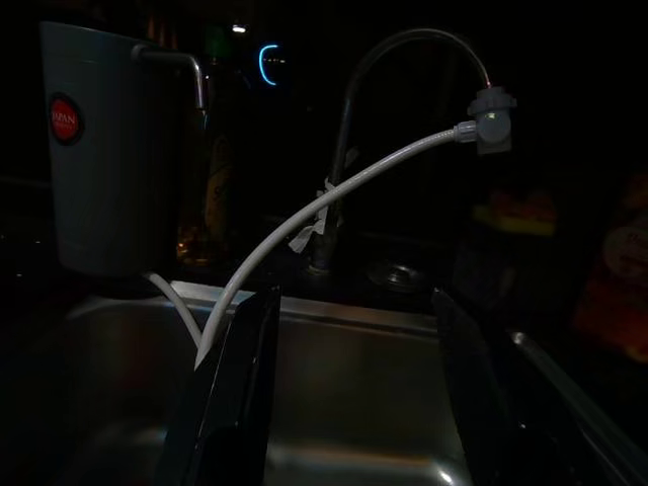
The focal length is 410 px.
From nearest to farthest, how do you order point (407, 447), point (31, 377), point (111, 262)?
point (31, 377)
point (111, 262)
point (407, 447)

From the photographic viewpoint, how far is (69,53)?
34.9 centimetres

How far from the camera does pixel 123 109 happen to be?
367 mm

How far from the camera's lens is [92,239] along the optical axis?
402mm

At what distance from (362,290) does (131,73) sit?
328 millimetres

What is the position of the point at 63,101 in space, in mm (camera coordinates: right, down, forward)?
(-228, -117, 361)

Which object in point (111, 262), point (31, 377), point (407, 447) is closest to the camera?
point (31, 377)

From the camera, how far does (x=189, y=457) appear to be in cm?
6.0

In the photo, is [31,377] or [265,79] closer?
[31,377]

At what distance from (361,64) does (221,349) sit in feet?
1.344

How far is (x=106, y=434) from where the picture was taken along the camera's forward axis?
43.5 cm

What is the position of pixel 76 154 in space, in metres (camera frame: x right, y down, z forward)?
(-0.223, -0.073, 0.372)

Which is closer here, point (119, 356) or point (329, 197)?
point (329, 197)

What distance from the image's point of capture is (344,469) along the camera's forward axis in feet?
1.551

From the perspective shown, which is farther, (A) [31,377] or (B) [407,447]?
(B) [407,447]

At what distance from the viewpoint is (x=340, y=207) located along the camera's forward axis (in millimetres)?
464

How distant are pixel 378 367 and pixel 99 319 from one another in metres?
0.300

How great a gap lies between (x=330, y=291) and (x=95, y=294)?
0.254m

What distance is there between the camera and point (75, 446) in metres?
0.411

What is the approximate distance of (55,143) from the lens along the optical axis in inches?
14.90

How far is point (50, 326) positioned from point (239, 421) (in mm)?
396

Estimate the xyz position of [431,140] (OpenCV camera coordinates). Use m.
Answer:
(0.098, -0.084, 0.363)

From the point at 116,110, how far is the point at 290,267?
0.844 feet
